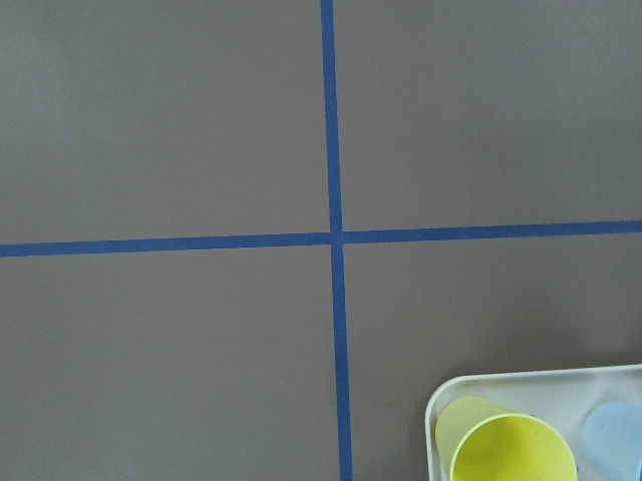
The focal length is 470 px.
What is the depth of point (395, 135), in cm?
37.8
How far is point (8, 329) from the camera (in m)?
0.367
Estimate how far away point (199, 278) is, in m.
0.370
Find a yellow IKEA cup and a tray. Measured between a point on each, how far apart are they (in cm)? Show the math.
Yellow IKEA cup: at (489, 441), depth ≈ 35.6 cm
Tray: at (560, 396), depth ≈ 36.2 cm
Gap in the image plane ≈ 6.6 cm
Depth gap = 36.2 - 35.6 = 0.6 cm
Total distance = √(gap in the image plane² + depth gap²) = √(6.6² + 0.6²) = 6.6 cm
